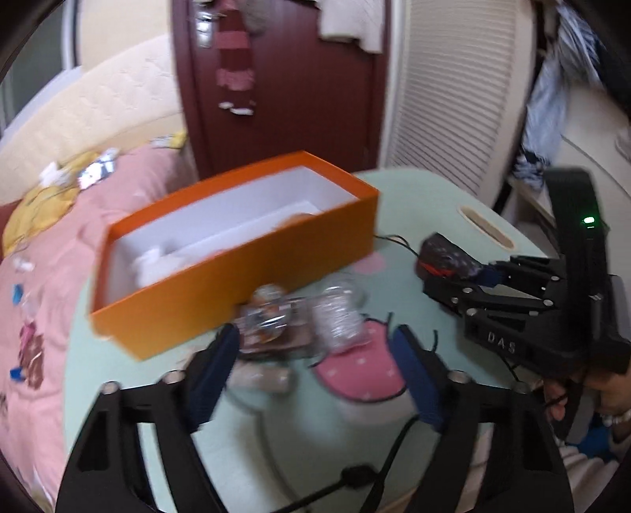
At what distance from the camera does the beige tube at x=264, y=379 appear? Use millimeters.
approximately 136 mm
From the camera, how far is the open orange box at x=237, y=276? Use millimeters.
approximately 157 mm
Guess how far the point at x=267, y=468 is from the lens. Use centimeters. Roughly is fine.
approximately 11 cm
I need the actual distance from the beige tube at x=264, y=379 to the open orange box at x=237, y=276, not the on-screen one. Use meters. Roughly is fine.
approximately 0.07 m
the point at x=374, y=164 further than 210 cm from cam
nope
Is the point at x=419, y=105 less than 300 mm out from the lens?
nope
